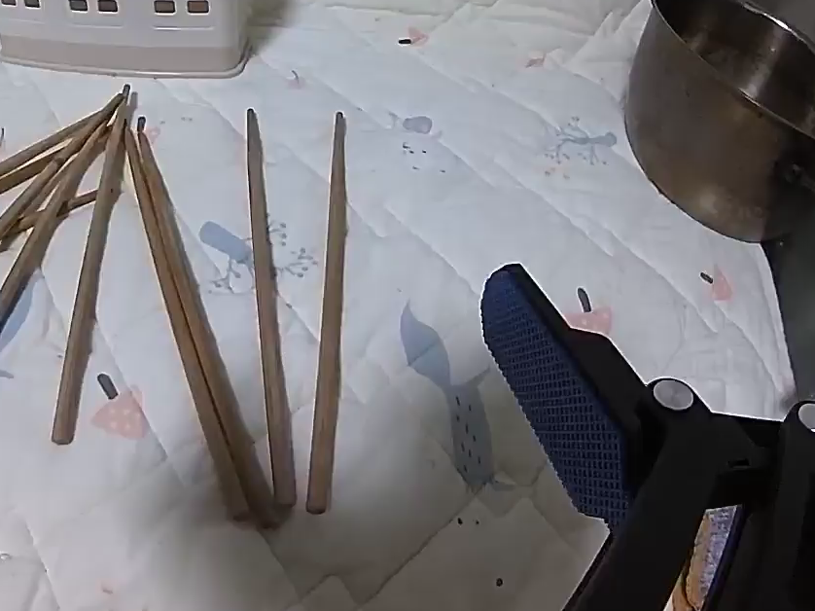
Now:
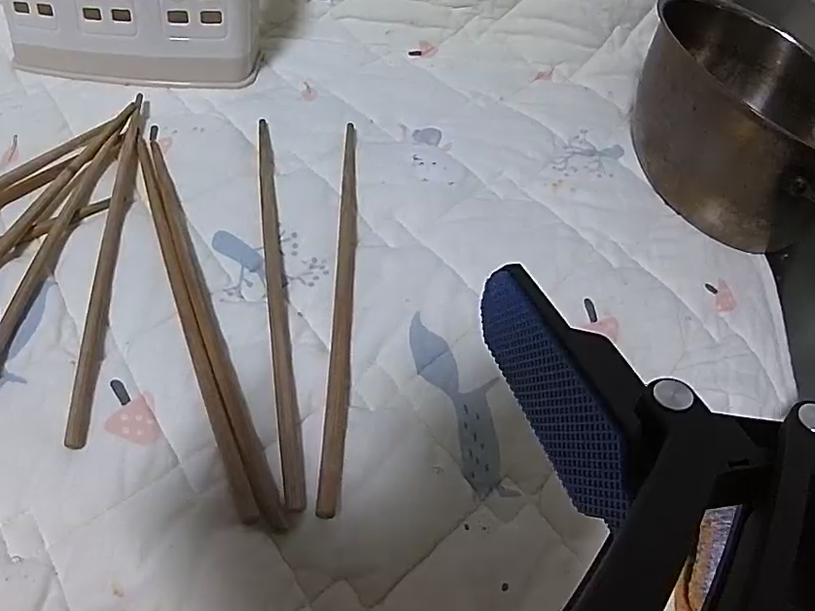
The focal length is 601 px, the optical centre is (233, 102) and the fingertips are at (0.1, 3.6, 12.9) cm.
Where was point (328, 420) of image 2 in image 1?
[318, 413]
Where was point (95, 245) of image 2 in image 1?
[82, 238]
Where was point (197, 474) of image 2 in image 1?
[187, 469]
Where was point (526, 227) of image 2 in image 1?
[519, 214]
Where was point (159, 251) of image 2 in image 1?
[147, 243]
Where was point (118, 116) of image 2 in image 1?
[105, 107]
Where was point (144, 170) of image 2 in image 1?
[131, 161]
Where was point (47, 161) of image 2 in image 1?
[34, 154]
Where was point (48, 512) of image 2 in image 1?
[36, 508]
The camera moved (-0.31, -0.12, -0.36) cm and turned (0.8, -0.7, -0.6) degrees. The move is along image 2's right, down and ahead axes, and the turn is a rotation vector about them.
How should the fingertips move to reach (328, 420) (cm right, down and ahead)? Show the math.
In image 1: (318, 413)
Lens distortion: too large to triangulate
Depth ≈ 21.1 cm
Right of the camera ≈ 3.7 cm
Down from the camera ≈ 12.5 cm
From the fingertips = (right, down, depth) - fingertips = (3.7, 12.5, 21.1) - (0.1, 3.6, 12.9) = (3.6, 8.9, 8.2) cm
Would closing now pinch that exact spot? no
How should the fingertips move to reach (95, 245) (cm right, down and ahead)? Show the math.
In image 1: (82, 238)
Lens distortion: small
With the camera's turn undone = (82, 238) rotated by (-0.8, 0.7, 0.6) degrees = (88, 245)
Disparity in x = 88 - 95 = -7 px, too small to triangulate
Depth ≈ 29.8 cm
Right of the camera ≈ -7.1 cm
Down from the camera ≈ 7.4 cm
From the fingertips = (right, down, depth) - fingertips = (-7.1, 7.4, 29.8) - (0.1, 3.6, 12.9) = (-7.2, 3.8, 16.9) cm
Would closing now pinch that exact spot? no
